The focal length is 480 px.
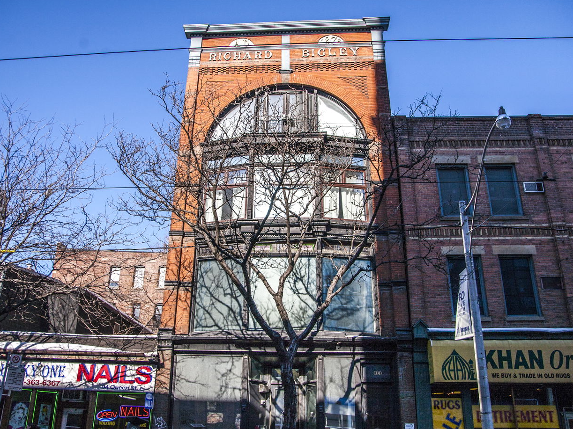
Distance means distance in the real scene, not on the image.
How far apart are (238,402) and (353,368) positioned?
11.9ft

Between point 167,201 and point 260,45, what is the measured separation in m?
9.63

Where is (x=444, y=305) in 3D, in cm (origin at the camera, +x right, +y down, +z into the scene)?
(503, 292, 1550)

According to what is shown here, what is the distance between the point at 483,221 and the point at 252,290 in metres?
7.59

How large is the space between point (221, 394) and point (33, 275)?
686 centimetres

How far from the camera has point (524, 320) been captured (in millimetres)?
15300

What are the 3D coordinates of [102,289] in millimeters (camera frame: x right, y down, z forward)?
(-6336, 2594, 16351)

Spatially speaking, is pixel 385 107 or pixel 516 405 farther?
pixel 385 107

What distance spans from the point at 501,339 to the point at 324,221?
648cm

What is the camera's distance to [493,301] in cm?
1556

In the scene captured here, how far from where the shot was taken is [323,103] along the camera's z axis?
1916 centimetres

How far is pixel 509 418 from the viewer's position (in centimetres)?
1443

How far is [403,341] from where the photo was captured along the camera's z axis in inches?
584

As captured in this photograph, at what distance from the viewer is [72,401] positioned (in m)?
15.2

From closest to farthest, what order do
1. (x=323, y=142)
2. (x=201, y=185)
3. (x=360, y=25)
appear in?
(x=201, y=185), (x=323, y=142), (x=360, y=25)

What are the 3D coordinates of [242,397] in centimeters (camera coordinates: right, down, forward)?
(-132, 555, 1446)

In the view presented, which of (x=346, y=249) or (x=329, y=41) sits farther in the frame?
(x=329, y=41)

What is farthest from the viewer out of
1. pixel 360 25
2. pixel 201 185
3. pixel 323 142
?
pixel 360 25

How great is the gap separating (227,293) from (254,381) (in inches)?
119

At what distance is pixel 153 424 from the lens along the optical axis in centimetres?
1429

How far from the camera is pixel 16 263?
13.7m

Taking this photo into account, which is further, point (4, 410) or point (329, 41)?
point (329, 41)

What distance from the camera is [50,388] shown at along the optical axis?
1508 cm
